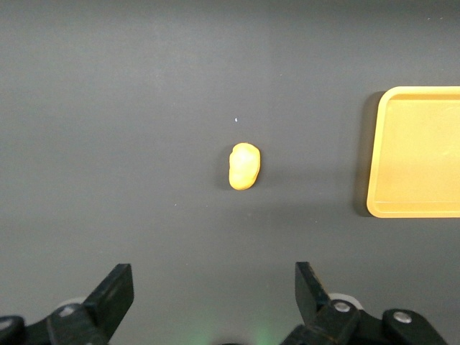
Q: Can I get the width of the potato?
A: 6 cm
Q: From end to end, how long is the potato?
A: 9 cm
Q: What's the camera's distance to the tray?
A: 59 cm
